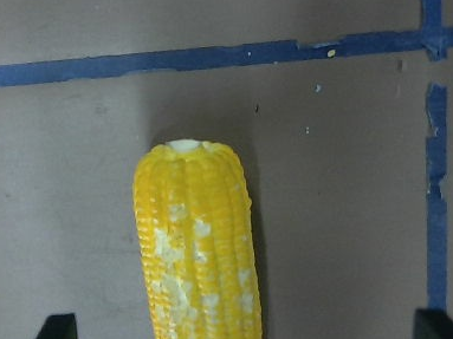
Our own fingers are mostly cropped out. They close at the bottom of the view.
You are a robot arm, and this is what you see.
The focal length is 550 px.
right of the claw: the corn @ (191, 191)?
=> No.
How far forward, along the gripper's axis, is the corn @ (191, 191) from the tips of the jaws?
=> Close to 6.3 centimetres.
